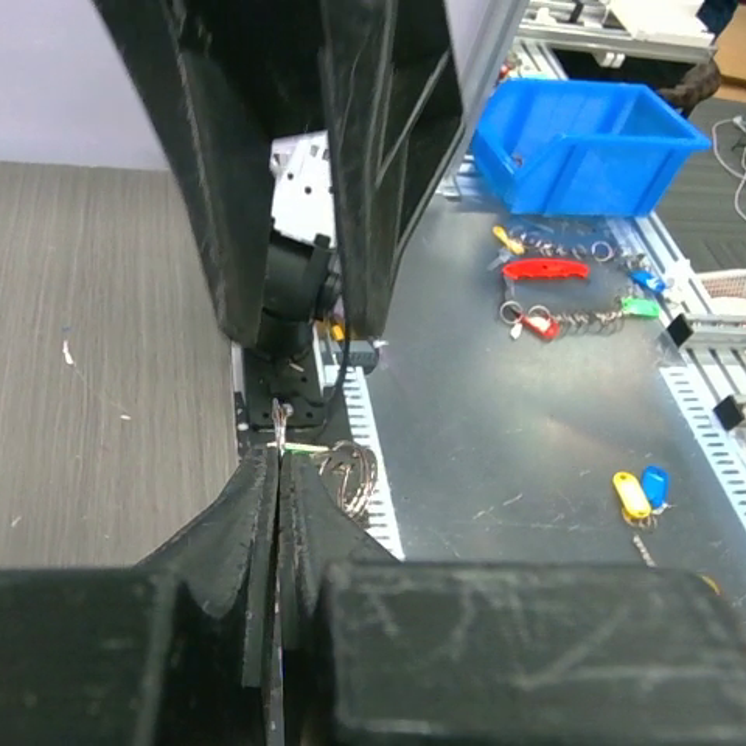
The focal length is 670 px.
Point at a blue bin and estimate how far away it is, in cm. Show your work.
Pixel: (585, 146)
Edges: (473, 145), (701, 150)
Size in the image = √((701 − 473)² + (150 − 145)²) = 228 px
Physical size ≈ 27.0 cm
Depth = focal length × physical size / size in the image = 670 × 27.0 / 228 = 79.3 cm
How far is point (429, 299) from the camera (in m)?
0.740
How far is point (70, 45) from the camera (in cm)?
70.8
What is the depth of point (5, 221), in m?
0.718
